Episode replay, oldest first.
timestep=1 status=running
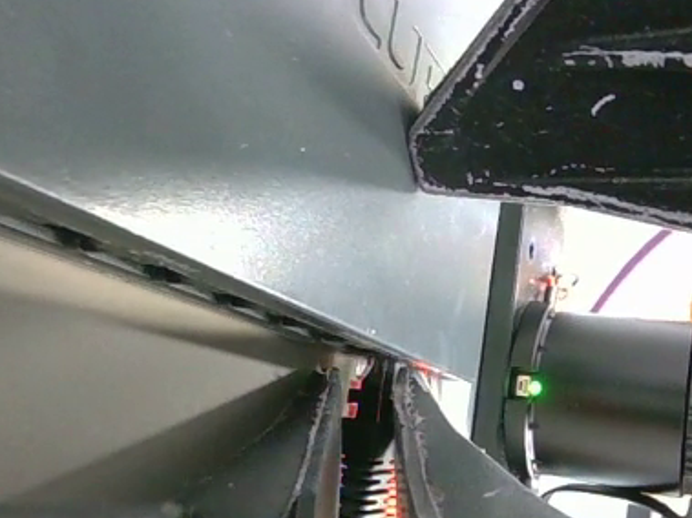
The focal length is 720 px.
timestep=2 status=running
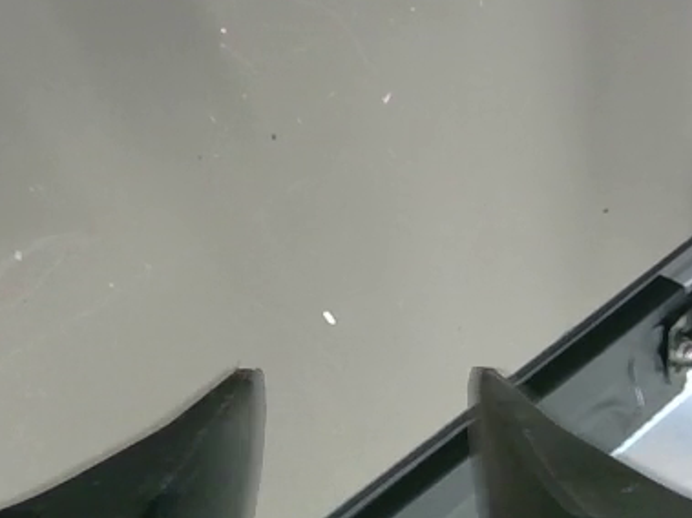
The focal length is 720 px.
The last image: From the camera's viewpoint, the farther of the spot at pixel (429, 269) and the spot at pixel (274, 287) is the spot at pixel (429, 269).
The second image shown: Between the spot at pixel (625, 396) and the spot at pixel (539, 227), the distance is 19.9 centimetres.
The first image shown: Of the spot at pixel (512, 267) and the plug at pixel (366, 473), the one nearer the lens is the plug at pixel (366, 473).
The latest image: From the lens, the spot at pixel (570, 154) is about 32.5 centimetres away.
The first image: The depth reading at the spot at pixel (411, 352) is 13.4 centimetres.
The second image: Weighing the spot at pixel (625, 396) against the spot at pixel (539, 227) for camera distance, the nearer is the spot at pixel (539, 227).
